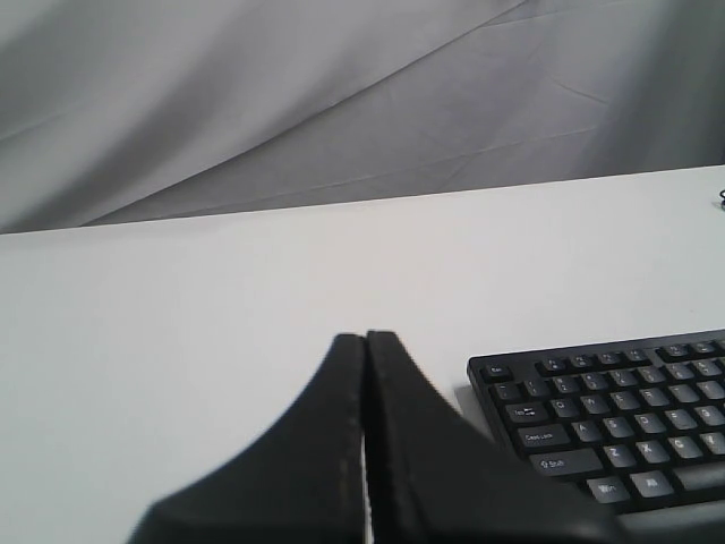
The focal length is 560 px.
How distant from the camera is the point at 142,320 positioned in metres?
0.471

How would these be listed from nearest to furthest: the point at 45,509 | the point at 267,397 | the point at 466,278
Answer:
the point at 45,509
the point at 267,397
the point at 466,278

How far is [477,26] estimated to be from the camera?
34.76 inches

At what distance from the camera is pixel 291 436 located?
0.077m

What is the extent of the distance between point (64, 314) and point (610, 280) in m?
0.473

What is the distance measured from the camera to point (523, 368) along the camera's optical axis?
0.366 metres

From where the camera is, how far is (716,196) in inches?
24.37

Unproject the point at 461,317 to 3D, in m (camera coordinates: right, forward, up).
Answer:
(0.083, 0.455, -0.058)

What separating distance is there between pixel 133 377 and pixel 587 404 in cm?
31.2

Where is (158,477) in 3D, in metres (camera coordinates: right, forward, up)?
(-0.121, 0.337, -0.138)

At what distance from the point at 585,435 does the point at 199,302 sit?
12.67 inches

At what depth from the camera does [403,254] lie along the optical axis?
1.775ft

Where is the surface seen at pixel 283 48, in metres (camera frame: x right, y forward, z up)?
(-0.114, 0.831, 0.295)

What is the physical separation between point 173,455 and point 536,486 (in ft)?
1.091

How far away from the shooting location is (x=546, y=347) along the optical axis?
1.388 feet

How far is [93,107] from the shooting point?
0.806 metres

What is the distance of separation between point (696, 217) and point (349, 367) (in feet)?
1.947

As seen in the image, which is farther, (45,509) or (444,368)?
(444,368)

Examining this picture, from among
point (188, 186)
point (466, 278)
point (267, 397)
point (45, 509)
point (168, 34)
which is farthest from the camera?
point (188, 186)

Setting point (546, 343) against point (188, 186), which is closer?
point (546, 343)

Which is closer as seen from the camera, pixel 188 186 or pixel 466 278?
pixel 466 278

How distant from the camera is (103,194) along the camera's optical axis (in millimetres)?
887

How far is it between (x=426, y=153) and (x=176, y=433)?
72.2 centimetres
